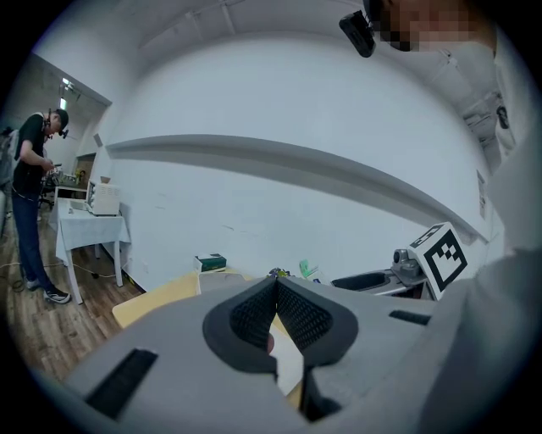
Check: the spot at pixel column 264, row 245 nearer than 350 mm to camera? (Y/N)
N.
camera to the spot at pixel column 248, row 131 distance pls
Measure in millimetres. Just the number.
577
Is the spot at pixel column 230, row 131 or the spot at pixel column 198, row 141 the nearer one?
spot at pixel column 230, row 131
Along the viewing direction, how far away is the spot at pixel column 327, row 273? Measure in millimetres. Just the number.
683
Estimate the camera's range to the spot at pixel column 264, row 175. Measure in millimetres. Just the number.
728
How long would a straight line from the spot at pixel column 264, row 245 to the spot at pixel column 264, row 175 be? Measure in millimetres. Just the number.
410
